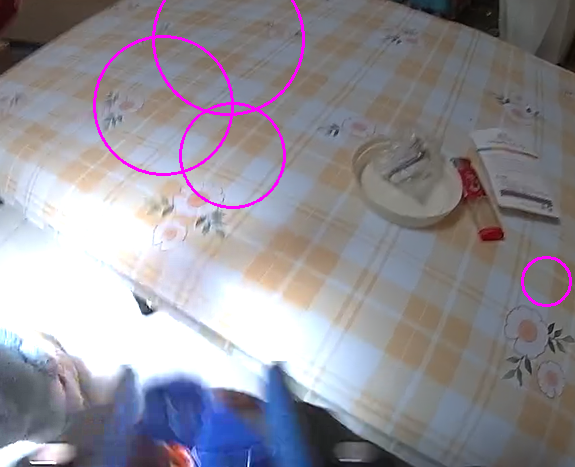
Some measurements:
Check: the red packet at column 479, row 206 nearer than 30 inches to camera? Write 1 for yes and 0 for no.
1

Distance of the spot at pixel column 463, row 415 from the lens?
I'd say 8.8 inches.

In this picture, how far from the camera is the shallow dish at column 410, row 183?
Its depth is about 13.1 inches.

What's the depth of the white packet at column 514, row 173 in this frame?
Somewhere near 13.0 inches.

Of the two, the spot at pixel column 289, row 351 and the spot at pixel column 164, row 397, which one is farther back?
The spot at pixel column 289, row 351 is deeper.

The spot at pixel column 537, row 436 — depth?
I'd say 8.3 inches.

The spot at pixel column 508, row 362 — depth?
That's 9.5 inches.

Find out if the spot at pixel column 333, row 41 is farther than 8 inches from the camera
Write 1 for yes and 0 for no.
1

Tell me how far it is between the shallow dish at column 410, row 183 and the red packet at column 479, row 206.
2.4 inches or so.

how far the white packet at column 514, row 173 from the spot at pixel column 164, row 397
Around 13.4 inches.

